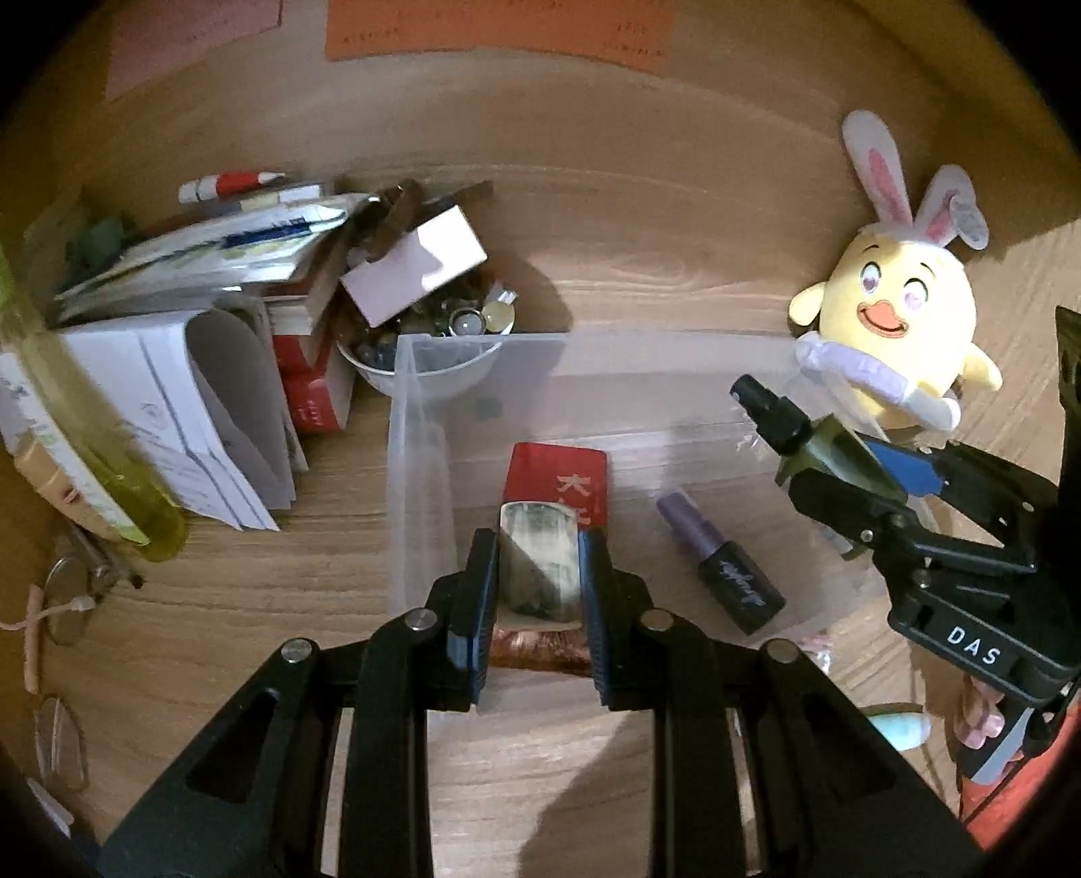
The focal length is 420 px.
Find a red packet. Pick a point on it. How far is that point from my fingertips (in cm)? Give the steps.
Where the fingertips would meet: pixel (539, 545), depth: about 13.1 cm
Red packet: pixel (553, 473), depth: about 22.6 cm
Ahead = object depth - fingertip depth = 22.6 - 13.1 = 9.5 cm
Right of the fingertips: about 0.7 cm
Down from the fingertips: about -1.5 cm
Straight-line distance = sqrt(ahead^2 + right^2 + down^2) = sqrt(9.5^2 + 0.7^2 + (-1.5)^2) = 9.6 cm
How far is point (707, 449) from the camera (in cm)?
25.9
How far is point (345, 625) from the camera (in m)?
0.166
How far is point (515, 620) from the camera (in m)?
0.110
